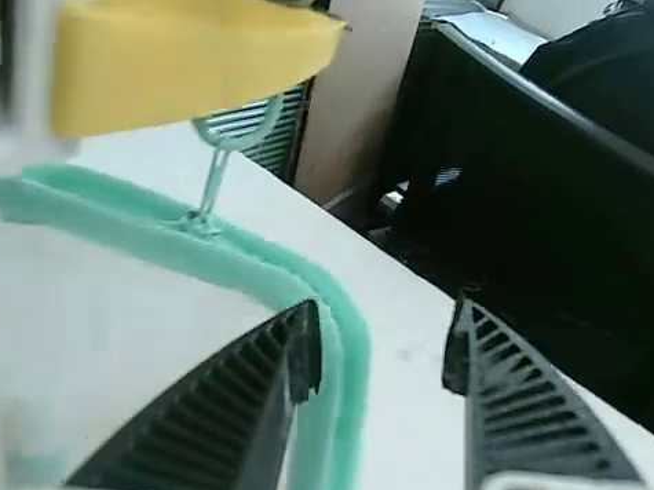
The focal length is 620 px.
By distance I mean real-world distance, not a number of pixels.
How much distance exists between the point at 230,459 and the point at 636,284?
610 millimetres

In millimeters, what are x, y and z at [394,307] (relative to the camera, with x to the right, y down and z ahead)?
(57, 53, 520)

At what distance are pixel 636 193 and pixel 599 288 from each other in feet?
0.415

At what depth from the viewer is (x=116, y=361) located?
1.297ft

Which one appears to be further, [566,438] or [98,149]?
[98,149]

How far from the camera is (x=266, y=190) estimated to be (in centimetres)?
60.4

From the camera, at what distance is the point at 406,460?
40.1cm

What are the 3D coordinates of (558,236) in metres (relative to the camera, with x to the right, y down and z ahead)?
(0.247, -0.009, 0.651)

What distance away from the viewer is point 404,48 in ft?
4.148

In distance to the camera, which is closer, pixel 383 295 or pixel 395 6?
pixel 383 295

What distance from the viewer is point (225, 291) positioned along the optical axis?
0.473 m

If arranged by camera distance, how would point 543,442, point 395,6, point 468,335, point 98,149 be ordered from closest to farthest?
1. point 543,442
2. point 468,335
3. point 98,149
4. point 395,6

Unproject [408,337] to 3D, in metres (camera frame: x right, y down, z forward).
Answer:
(0.065, 0.074, 0.494)

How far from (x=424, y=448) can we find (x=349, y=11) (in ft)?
2.770

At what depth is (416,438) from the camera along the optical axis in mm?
417

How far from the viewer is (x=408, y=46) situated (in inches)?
49.91

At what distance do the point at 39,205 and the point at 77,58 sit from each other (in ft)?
1.289

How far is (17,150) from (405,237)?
73.9 cm

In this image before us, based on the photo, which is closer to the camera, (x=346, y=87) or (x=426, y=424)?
(x=426, y=424)

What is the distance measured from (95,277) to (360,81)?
2.820 ft

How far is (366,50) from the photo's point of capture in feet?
3.828

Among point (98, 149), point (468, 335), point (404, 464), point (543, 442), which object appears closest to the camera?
point (543, 442)

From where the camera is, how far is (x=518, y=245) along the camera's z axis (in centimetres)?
69.7
